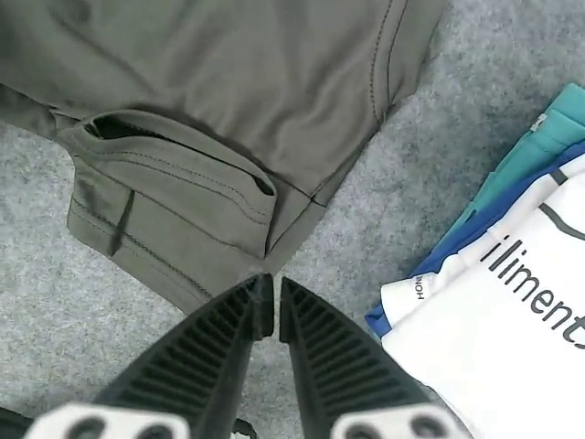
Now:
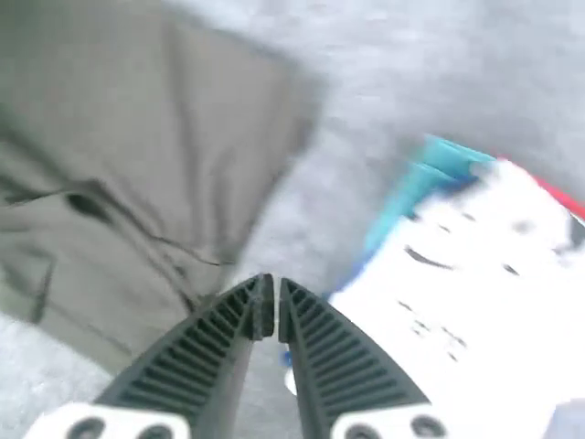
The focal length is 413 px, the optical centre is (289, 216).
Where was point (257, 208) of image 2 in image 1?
[356, 152]
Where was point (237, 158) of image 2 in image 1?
[341, 92]
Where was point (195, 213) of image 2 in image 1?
[287, 151]
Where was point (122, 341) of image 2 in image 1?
[196, 281]
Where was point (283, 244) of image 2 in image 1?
[380, 195]
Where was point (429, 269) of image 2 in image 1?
[566, 237]
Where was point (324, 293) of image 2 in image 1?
[417, 253]
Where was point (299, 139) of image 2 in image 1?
[415, 75]
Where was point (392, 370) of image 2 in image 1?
on the gripper
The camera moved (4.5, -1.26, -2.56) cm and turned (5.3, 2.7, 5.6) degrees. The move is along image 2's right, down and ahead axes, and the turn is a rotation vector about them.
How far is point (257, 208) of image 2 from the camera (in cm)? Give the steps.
In image 1: (356, 152)
Lens distortion: small
With the camera's turn undone = (356, 152) rotated by (-5.3, -2.7, -5.6) degrees = (331, 186)
Disparity in x = 331 - 257 = 74 px
Pixels from centre = 331 - 289 = 42 px
Depth = (focal length * move right - pixels from centre * move ahead) / disparity = (413 * 4.5 - 42 * (-2.56)) / 74 = (1858.5 - (-107.52)) / 74 = 1966.02 / 74 = 26.6 cm
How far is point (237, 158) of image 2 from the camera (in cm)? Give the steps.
In image 1: (341, 92)
Lens distortion: small
With the camera's turn undone = (341, 92) rotated by (-5.3, -2.7, -5.6) degrees = (310, 130)
Disparity in x = 310 - 237 = 73 px
Pixels from centre = 310 - 289 = 21 px
Depth = (focal length * move right - pixels from centre * move ahead) / disparity = (413 * 4.5 - 21 * (-2.56)) / 73 = (1858.5 - (-53.76)) / 73 = 1912.26 / 73 = 26.2 cm
